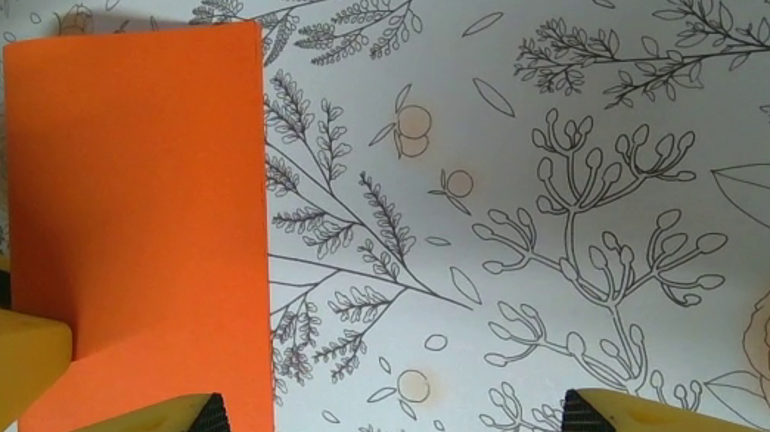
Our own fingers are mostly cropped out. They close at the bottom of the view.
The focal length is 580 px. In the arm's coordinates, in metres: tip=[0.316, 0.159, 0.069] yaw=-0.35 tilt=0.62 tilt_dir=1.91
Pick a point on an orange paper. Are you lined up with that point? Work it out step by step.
Orange paper: at (137, 199)
Going straight down, the gripper lands at: (487, 345)
Offset right in the image ≈ -0.106 m
Offset up in the image ≈ 0.039 m
Image right, in the arm's axes = (cos(yaw), sin(yaw)) = (cos(-0.35), sin(-0.35)) = (0.939, -0.343)
Image up, in the arm's axes = (-sin(yaw), cos(yaw)) = (0.343, 0.939)
Move = offset right × image right + offset up × image up = -0.106 × (0.939, -0.343) + 0.039 × (0.343, 0.939) = (-0.086, 0.073) m
Goal = tip + move = (0.316, 0.159) + (-0.086, 0.073) = (0.230, 0.232) m
Length of the move = √((-0.086)² + 0.073²) = 0.113 m
Lined up (within 0.02 m)? 0.113 ≥ 0.02, so no
